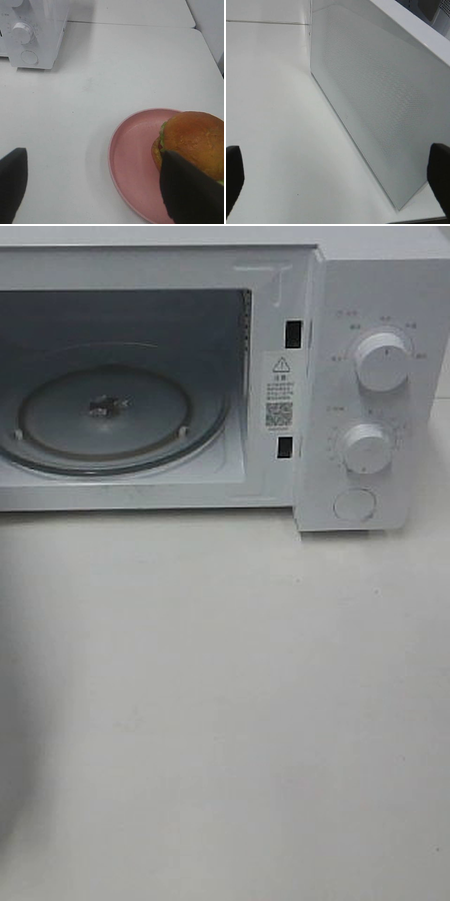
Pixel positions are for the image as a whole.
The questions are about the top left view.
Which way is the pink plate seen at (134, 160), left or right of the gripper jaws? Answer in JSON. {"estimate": "right"}
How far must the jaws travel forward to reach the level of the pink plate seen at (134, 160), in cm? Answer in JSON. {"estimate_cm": 21.4}
